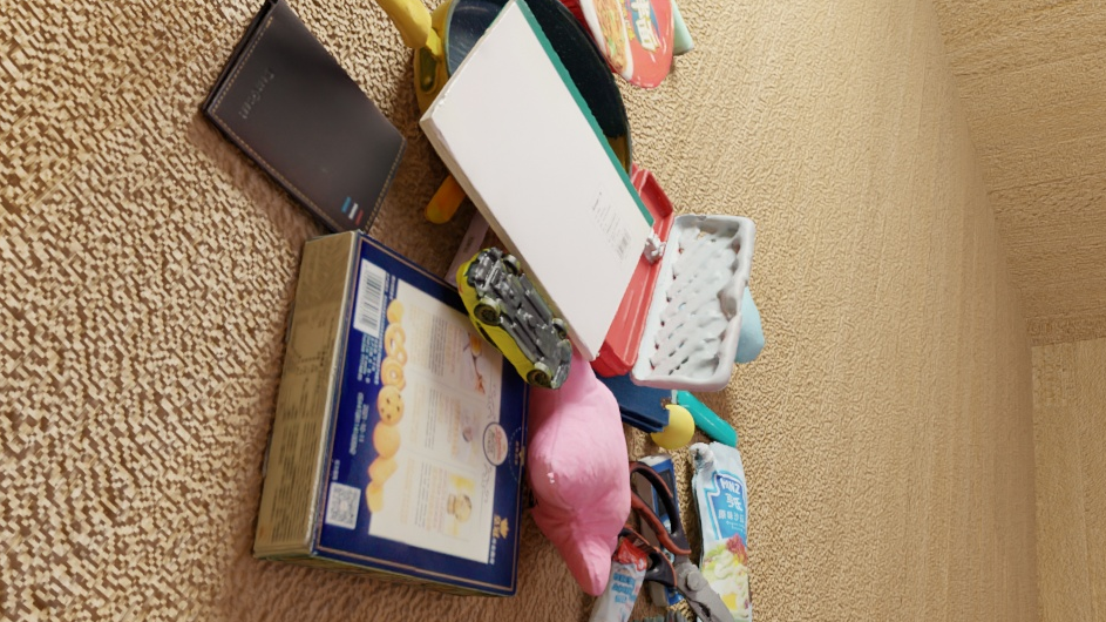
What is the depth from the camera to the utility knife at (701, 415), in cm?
105.5
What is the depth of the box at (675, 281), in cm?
88.5
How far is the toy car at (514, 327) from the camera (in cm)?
68.4
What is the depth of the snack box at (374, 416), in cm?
64.2
